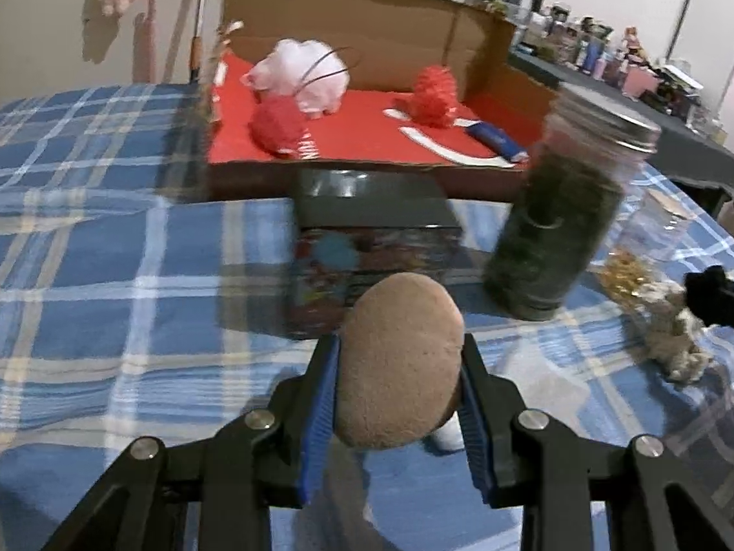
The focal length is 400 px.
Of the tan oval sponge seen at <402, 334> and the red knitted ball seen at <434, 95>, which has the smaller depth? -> tan oval sponge
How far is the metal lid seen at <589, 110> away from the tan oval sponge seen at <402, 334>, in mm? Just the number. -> 130
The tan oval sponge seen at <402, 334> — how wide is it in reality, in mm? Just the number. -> 34
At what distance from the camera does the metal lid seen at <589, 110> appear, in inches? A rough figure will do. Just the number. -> 6
